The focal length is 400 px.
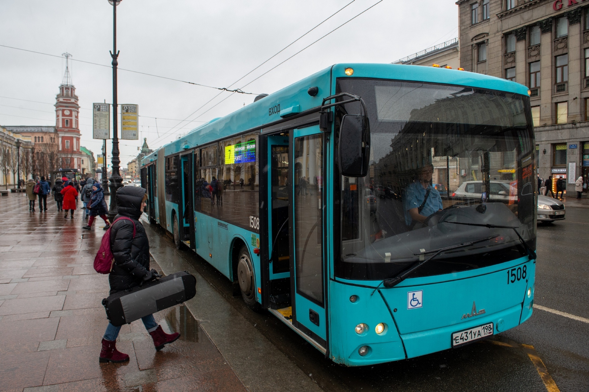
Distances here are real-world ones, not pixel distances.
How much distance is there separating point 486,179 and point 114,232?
354 centimetres

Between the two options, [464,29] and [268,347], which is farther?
[464,29]

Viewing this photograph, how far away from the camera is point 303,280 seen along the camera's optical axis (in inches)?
156

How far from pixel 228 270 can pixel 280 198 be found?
1.96 meters

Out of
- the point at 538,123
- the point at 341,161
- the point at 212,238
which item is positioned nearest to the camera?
the point at 341,161

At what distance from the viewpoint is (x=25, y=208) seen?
74.7 feet

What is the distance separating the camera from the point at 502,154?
378 centimetres

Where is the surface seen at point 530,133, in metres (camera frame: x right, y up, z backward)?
(2.36, 0.62, -4.02)

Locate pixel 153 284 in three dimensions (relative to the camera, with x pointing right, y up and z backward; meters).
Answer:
(-1.41, -0.89, -4.04)

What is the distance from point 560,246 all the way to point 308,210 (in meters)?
8.53

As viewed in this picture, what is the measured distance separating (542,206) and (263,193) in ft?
40.0

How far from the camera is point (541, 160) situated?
31266 millimetres

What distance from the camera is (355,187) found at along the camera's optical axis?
3.26 metres

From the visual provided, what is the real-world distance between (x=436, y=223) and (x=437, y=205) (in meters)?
0.15

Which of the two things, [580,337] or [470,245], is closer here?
[470,245]

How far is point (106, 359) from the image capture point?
3961 millimetres

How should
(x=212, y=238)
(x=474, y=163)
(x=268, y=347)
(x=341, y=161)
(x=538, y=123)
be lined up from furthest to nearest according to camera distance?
1. (x=538, y=123)
2. (x=212, y=238)
3. (x=268, y=347)
4. (x=474, y=163)
5. (x=341, y=161)

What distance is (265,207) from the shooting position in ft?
15.6

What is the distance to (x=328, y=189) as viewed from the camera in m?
3.43

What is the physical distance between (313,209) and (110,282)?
2.13m

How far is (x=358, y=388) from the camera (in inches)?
141

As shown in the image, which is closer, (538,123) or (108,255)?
(108,255)

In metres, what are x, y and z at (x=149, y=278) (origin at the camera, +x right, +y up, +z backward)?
(-1.44, -0.82, -4.02)
